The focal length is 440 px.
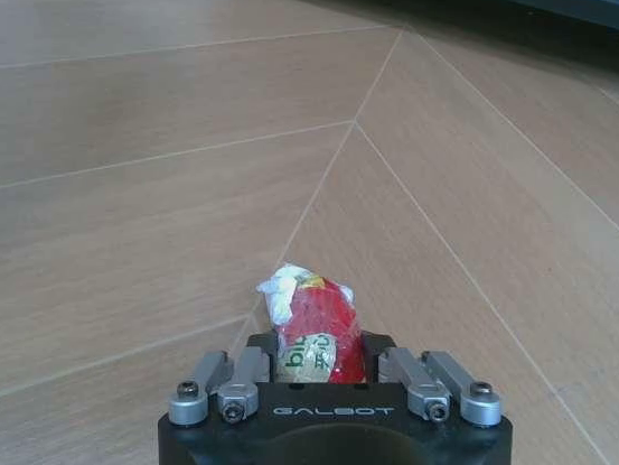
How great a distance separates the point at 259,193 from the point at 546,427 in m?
0.22

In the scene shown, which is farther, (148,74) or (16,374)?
(148,74)

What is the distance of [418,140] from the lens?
1.196ft

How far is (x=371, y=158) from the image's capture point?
34.2 centimetres

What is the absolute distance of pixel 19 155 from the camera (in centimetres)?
29.3

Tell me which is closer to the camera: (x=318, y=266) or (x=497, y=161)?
(x=318, y=266)

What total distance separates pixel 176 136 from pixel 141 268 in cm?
11.9

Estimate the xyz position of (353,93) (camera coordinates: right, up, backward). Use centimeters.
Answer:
(3.8, 12.4, -39.4)

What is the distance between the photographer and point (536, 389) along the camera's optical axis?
24.2 centimetres

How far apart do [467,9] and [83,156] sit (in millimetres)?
465

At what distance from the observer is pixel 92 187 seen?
28.5 cm

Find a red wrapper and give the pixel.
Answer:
(311, 325)

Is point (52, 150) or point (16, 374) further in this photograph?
point (52, 150)

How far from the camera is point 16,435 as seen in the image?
0.625 feet

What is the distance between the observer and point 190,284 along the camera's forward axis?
25.2 cm

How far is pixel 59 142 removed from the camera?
0.31 meters

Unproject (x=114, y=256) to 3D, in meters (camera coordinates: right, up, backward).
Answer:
(-0.116, -0.014, -0.256)

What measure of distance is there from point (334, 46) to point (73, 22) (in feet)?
0.81
